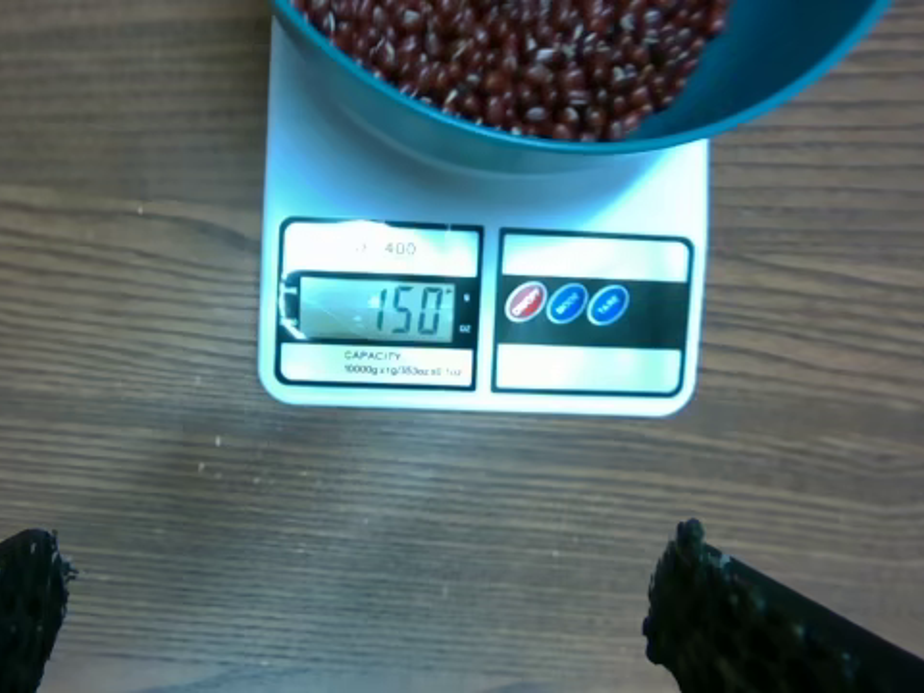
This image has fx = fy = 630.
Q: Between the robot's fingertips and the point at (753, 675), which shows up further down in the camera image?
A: The point at (753, 675).
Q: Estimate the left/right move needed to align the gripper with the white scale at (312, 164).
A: Left 1.9 cm.
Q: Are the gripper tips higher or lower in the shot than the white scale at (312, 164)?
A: Lower.
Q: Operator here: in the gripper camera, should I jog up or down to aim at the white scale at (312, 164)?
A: Up.
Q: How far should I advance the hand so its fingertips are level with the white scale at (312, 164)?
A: 14.3 cm.
